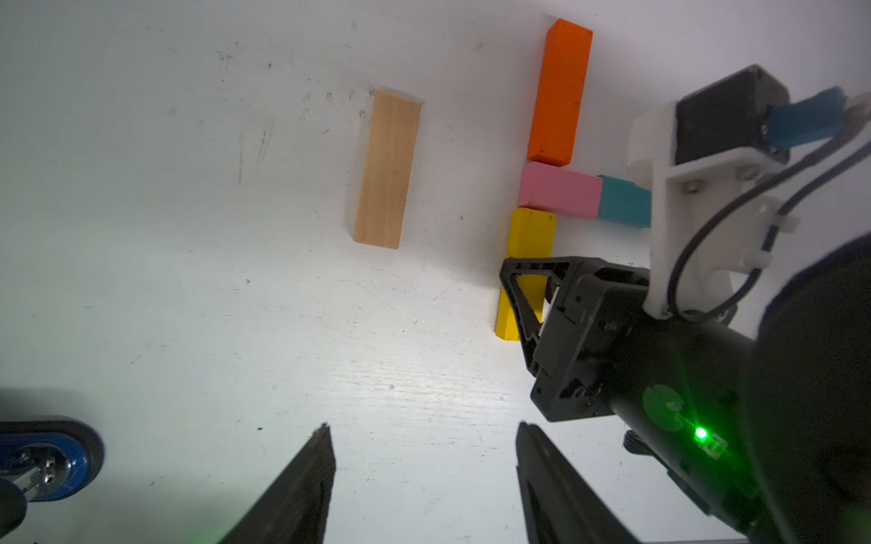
How do I reposition the tool tip sideways and up or down so it's aimed at the tan block (centimeters)?
Shift it 2.9 centimeters to the left and 5.3 centimeters up.
Would the gripper still be short of the tan block after advancing 21 centimeters in the direction it points? (Y/N)
N.
